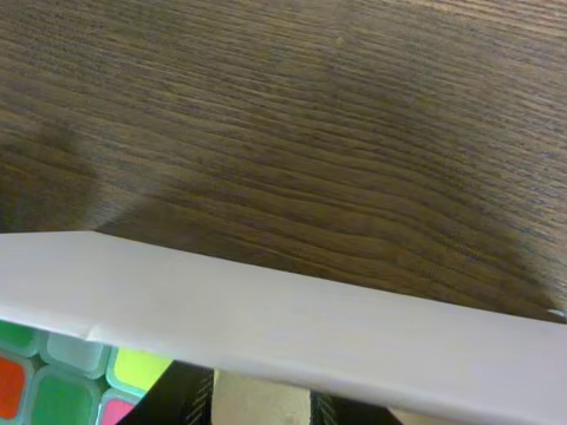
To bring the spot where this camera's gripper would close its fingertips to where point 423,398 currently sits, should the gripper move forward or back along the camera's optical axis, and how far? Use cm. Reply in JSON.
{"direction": "back", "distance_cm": 4.1}

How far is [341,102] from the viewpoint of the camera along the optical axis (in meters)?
0.152

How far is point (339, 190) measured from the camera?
0.151m

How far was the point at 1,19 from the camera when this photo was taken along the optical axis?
158mm

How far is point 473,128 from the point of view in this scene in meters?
0.151

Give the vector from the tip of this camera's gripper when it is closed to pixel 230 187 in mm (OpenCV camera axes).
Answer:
(-13, -45, 58)

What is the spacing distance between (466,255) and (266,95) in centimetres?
9.8

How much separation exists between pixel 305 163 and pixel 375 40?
56 mm

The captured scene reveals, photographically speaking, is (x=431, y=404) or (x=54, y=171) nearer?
(x=431, y=404)

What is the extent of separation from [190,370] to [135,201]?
0.100m

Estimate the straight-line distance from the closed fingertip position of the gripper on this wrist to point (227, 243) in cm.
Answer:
6.2

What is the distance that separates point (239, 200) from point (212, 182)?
0.013 metres

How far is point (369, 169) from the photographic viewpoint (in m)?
0.151

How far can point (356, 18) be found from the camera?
0.505 ft

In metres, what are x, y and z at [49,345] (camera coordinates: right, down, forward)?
(-0.067, 0.038, 0.103)

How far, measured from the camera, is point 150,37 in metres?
0.156

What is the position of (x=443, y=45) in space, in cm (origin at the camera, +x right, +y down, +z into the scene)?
(6.1, -6.5, 15.3)

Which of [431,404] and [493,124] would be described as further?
[493,124]

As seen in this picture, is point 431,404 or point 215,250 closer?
point 431,404

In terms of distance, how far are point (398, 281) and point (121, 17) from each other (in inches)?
6.18

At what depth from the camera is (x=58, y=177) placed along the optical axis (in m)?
0.154

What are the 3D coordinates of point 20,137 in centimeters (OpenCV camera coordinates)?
(-11.4, -3.2, 15.5)

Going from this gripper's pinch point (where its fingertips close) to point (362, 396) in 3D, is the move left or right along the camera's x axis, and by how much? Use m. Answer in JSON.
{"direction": "right", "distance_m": 0.020}

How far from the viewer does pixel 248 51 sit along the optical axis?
15.5cm
